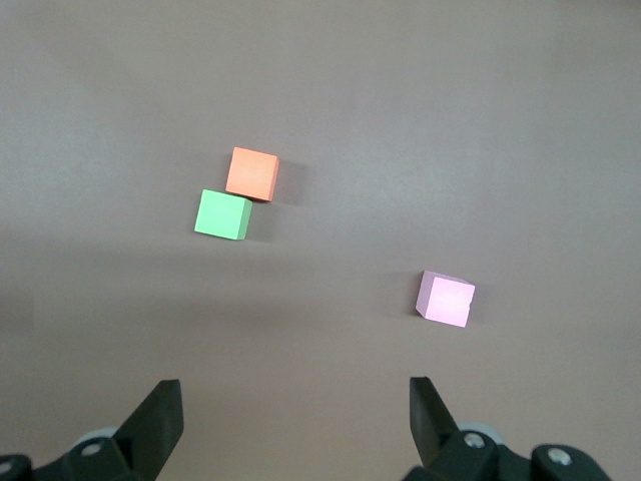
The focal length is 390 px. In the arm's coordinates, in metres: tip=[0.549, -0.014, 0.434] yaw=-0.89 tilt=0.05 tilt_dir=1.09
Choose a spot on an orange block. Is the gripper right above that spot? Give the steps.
Orange block: at (254, 169)
Going straight down, the gripper lands at: (319, 260)
Offset right in the picture ≈ -0.087 m
Offset up in the picture ≈ 0.135 m
Picture right, in the arm's axes = (cos(yaw), sin(yaw)) = (cos(-0.89), sin(-0.89)) = (0.629, -0.777)
Picture up, in the arm's axes = (-sin(yaw), cos(yaw)) = (0.777, 0.629)
Move = offset right · picture right + offset up · picture up = -0.087 · (0.629, -0.777) + 0.135 · (0.777, 0.629) = (0.050, 0.153) m
Goal = tip + move = (0.549, -0.014) + (0.050, 0.153) = (0.599, 0.139) m
Distance to move = √(0.050² + 0.153²) = 0.161 m
Lined up (within 0.02 m)? 0.161 ≥ 0.02, so no
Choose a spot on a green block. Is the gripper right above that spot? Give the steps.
Green block: at (223, 212)
Going straight down, the gripper lands at: (319, 260)
Offset right in the picture ≈ -0.132 m
Offset up in the picture ≈ 0.076 m
Picture right, in the arm's axes = (cos(yaw), sin(yaw)) = (cos(-0.89), sin(-0.89)) = (0.629, -0.777)
Picture up, in the arm's axes = (-sin(yaw), cos(yaw)) = (0.777, 0.629)
Move = offset right · picture right + offset up · picture up = -0.132 · (0.629, -0.777) + 0.076 · (0.777, 0.629) = (-0.024, 0.150) m
Goal = tip + move = (0.549, -0.014) + (-0.024, 0.150) = (0.525, 0.136) m
Distance to move = √((-0.024)² + 0.150²) = 0.152 m
Lined up (within 0.02 m)? 0.152 ≥ 0.02, so no
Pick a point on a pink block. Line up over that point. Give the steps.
Pink block: at (444, 301)
Going straight down, the gripper lands at: (319, 260)
Offset right in the picture ≈ 0.177 m
Offset up in the picture ≈ -0.052 m
Picture right, in the arm's axes = (cos(yaw), sin(yaw)) = (cos(-0.89), sin(-0.89)) = (0.629, -0.777)
Picture up, in the arm's axes = (-sin(yaw), cos(yaw)) = (0.777, 0.629)
Move = offset right · picture right + offset up · picture up = 0.177 · (0.629, -0.777) + (-0.052) · (0.777, 0.629) = (0.071, -0.170) m
Goal = tip + move = (0.549, -0.014) + (0.071, -0.170) = (0.620, -0.184) m
Distance to move = √(0.071² + (-0.170)²) = 0.184 m
Lined up to begin with (within 0.02 m)? 0.184 ≥ 0.02, so no
